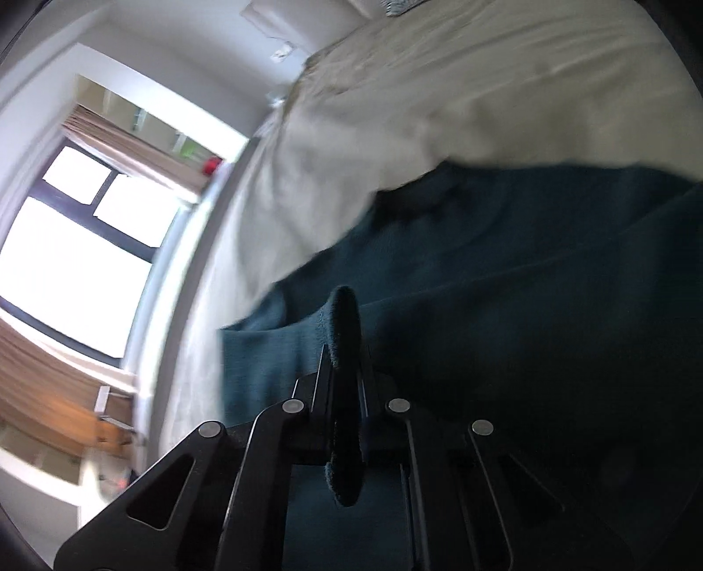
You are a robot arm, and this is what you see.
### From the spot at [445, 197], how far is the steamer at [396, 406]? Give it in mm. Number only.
not visible

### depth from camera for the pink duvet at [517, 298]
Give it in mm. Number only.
no pink duvet in view

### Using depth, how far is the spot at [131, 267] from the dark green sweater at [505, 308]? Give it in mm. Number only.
2533

